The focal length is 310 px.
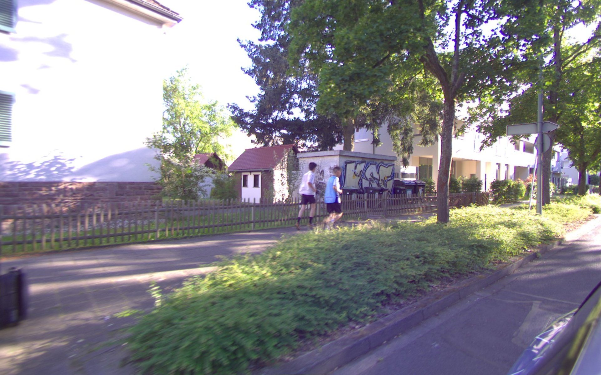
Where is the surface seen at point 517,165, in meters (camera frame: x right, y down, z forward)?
(29.63, -2.36, 41.70)

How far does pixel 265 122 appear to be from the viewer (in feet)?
65.7

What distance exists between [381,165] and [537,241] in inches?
419

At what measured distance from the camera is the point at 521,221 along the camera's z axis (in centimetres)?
814

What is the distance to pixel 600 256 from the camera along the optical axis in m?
6.70

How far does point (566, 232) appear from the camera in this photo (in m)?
9.30

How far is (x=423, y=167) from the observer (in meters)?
27.3

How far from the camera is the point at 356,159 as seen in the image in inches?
621

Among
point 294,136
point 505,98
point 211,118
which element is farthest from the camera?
point 211,118

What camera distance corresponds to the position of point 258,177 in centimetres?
1939

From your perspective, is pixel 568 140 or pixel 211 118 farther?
pixel 211 118

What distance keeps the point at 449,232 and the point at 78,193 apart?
9762mm

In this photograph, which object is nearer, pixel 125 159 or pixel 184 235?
pixel 184 235

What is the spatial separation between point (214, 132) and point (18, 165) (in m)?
35.2

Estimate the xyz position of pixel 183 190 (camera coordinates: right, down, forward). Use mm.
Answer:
(-4349, 232, 11921)

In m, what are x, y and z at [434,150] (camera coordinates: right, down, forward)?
(11.03, -2.58, 24.86)

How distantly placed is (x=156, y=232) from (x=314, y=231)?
391 cm

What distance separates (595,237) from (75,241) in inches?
532

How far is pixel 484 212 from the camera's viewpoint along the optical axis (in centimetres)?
912

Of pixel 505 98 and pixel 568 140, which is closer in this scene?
pixel 505 98

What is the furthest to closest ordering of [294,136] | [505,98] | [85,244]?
[294,136] → [505,98] → [85,244]

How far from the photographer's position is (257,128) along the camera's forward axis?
21.5 meters

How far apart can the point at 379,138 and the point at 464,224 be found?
16122 mm
